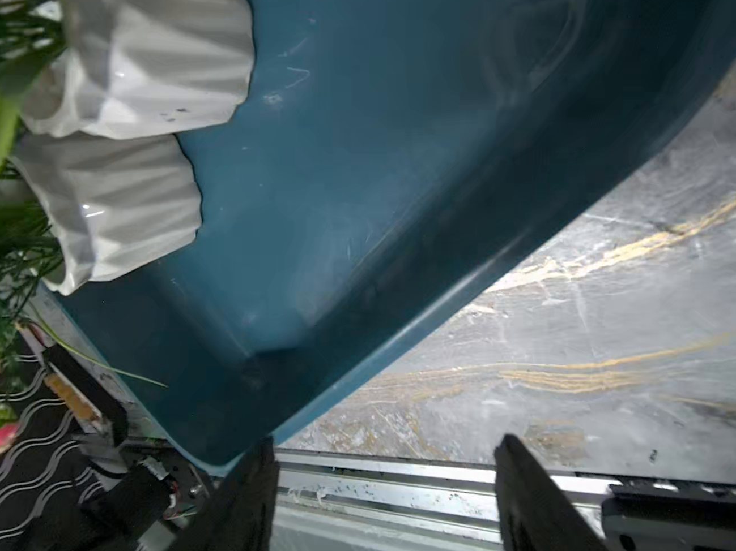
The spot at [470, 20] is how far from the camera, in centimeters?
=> 13.4
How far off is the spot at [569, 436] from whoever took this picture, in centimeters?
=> 19.4
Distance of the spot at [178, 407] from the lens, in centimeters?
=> 28.1
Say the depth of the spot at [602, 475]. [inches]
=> 7.6
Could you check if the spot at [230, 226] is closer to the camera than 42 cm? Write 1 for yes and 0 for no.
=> 1
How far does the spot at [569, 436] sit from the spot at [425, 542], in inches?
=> 6.2
